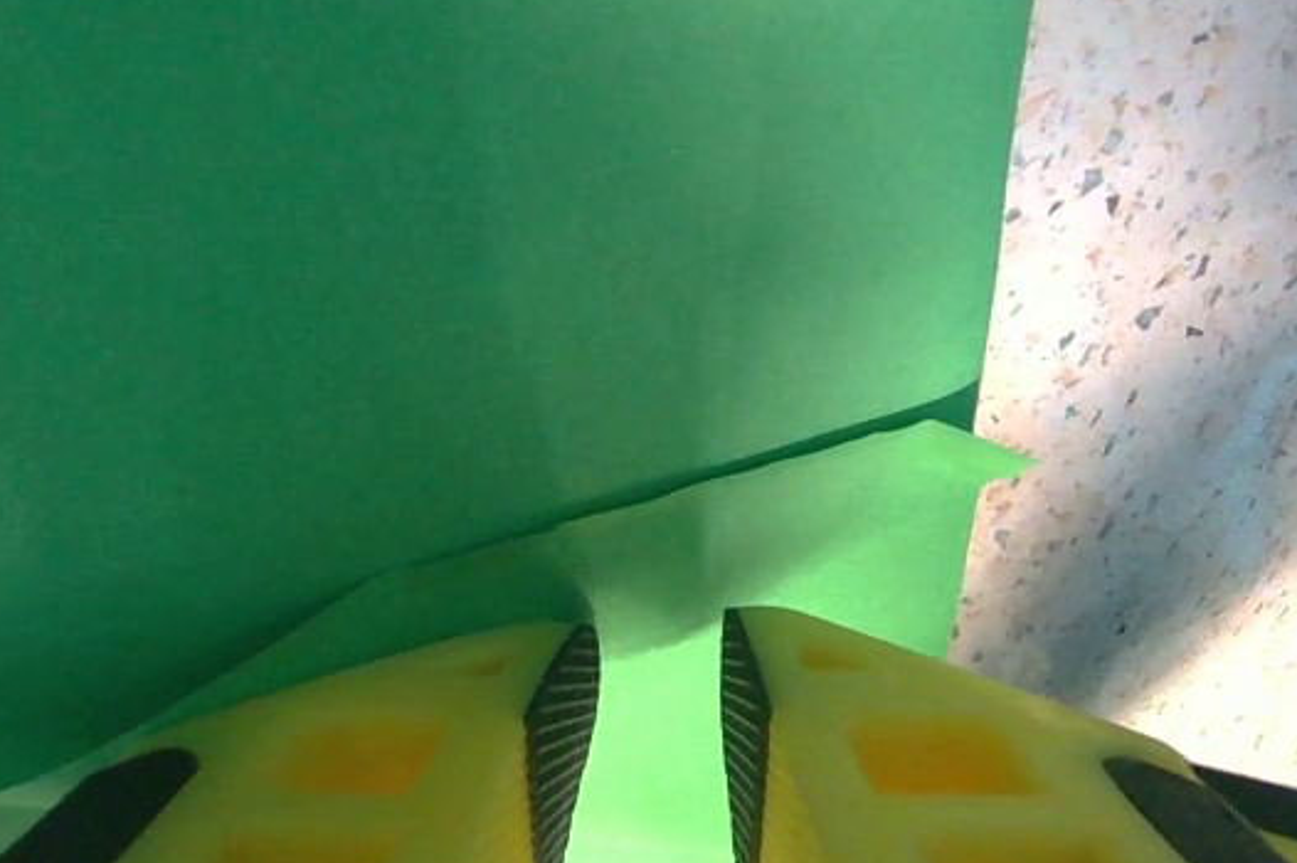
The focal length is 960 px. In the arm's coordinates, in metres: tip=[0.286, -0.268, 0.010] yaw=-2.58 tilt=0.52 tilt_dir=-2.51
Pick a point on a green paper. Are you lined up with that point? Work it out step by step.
Green paper: pixel (410, 139)
Going straight down, the gripper lands at: (630, 634)
Offset right in the image ≈ -0.017 m
Offset up in the image ≈ 0.053 m
Image right, in the arm's axes = (cos(yaw), sin(yaw)) = (cos(-2.58), sin(-2.58)) = (-0.846, -0.533)
Image up, in the arm's axes = (-sin(yaw), cos(yaw)) = (0.533, -0.846)
Move = offset right · image right + offset up · image up = -0.017 · (-0.846, -0.533) + 0.053 · (0.533, -0.846) = (0.043, -0.036) m
New position = tip + move = (0.286, -0.268) + (0.043, -0.036) = (0.329, -0.304) m
Length of the move = √(0.043² + (-0.036)²) = 0.056 m
Lined up (within 0.02 m)? 0.056 ≥ 0.02, so no
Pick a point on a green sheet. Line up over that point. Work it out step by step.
Green sheet: pixel (846, 533)
Going straight down, the gripper lands at: (630, 634)
Offset right in the image ≈ 0.026 m
Offset up in the image ≈ 0.002 m
Image right, in the arm's axes = (cos(yaw), sin(yaw)) = (cos(-2.58), sin(-2.58)) = (-0.846, -0.533)
Image up, in the arm's axes = (-sin(yaw), cos(yaw)) = (0.533, -0.846)
Move = offset right · image right + offset up · image up = 0.026 · (-0.846, -0.533) + 0.002 · (0.533, -0.846) = (-0.021, -0.016) m
New position = tip + move = (0.286, -0.268) + (-0.021, -0.016) = (0.265, -0.284) m
Length of the move = √((-0.021)² + (-0.016)²) = 0.026 m
Lined up to begin with (within 0.02 m)? 0.026 ≥ 0.02, so no
